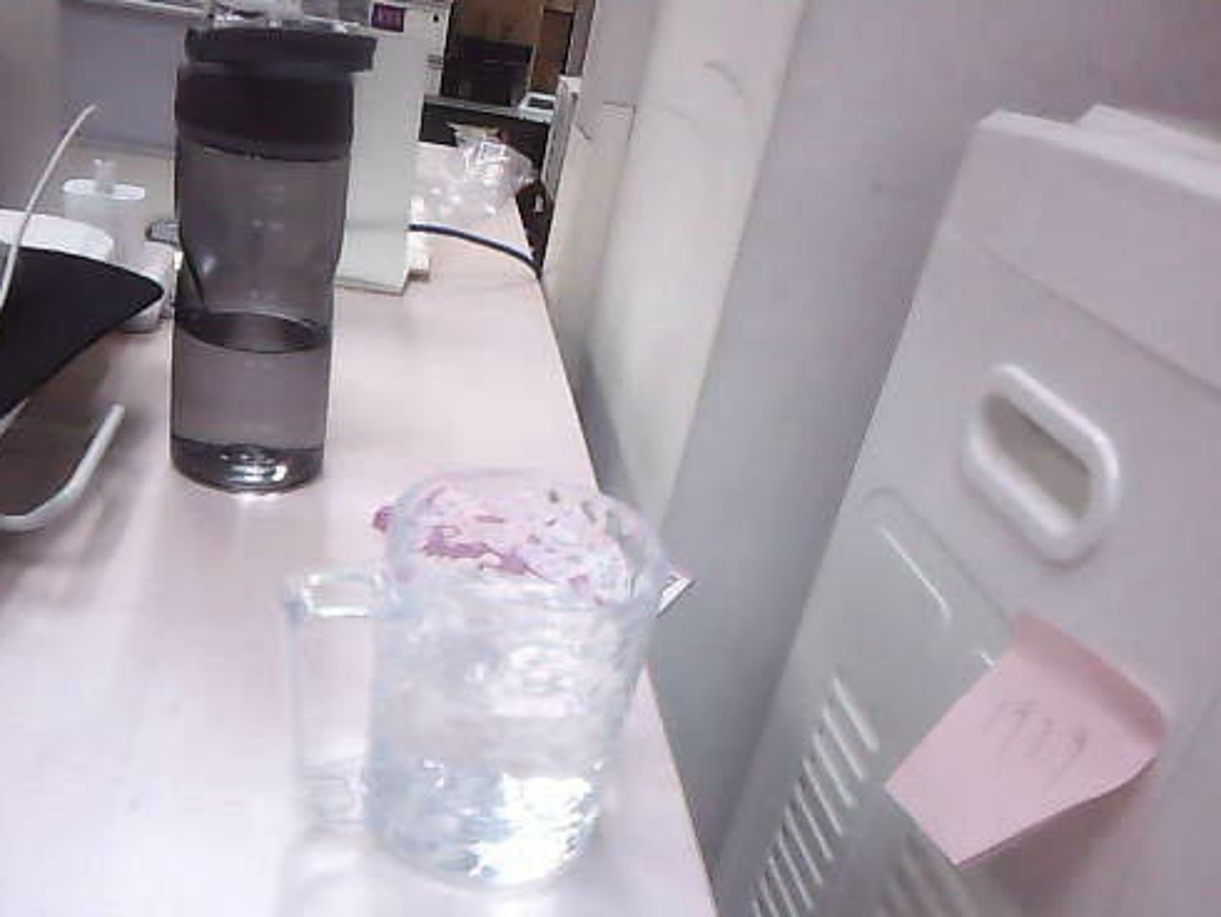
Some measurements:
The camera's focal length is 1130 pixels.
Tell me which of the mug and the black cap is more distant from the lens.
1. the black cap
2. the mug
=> 1
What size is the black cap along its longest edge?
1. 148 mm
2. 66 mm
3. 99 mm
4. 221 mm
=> 2
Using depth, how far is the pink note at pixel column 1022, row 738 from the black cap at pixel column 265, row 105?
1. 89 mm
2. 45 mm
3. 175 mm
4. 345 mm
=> 4
